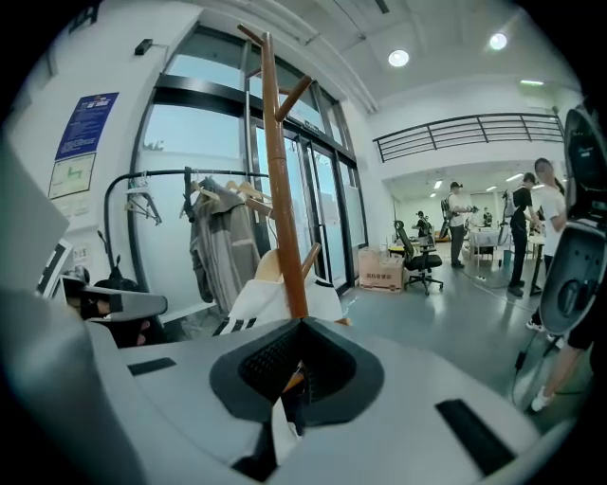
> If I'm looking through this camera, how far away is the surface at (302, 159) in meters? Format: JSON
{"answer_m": 1.64}
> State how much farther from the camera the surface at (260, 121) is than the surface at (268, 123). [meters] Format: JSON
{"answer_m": 1.03}
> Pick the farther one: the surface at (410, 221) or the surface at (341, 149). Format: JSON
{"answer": "surface at (410, 221)"}
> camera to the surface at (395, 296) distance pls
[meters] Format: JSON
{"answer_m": 1.90}
